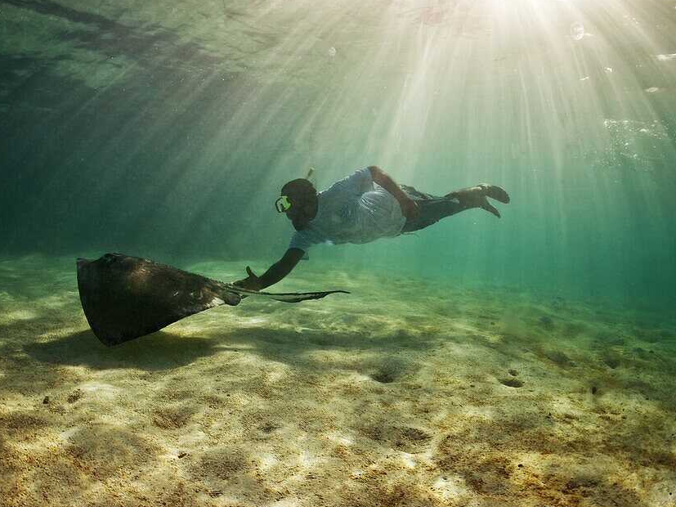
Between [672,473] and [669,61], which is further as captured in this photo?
[669,61]

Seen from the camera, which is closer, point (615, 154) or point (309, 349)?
point (309, 349)

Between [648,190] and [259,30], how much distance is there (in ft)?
155

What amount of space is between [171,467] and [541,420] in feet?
9.38

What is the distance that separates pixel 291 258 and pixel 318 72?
1836 cm

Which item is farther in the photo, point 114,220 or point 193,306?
point 114,220

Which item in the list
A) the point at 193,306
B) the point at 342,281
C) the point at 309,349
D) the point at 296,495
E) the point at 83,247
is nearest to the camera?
the point at 296,495

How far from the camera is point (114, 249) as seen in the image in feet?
83.8

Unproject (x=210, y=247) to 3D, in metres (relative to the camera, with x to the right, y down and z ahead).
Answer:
(-9.32, -0.40, 28.19)

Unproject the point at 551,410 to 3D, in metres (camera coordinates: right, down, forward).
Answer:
(1.89, 1.40, 3.48)

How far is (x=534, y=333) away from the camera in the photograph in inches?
304

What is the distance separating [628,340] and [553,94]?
19531 mm

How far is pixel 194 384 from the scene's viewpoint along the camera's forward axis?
346cm

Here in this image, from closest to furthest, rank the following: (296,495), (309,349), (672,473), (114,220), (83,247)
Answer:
(296,495) < (672,473) < (309,349) < (83,247) < (114,220)

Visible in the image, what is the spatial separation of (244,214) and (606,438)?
36379 millimetres

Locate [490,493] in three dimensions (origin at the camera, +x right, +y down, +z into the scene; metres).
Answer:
(0.90, 1.42, 2.28)

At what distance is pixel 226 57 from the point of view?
19500 mm

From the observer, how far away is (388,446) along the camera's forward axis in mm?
2691

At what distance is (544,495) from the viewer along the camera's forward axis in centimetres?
231

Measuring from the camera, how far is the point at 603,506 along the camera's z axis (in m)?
2.25

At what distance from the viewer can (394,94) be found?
83.0 ft

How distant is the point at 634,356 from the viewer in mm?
6561

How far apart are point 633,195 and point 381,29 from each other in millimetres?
49967
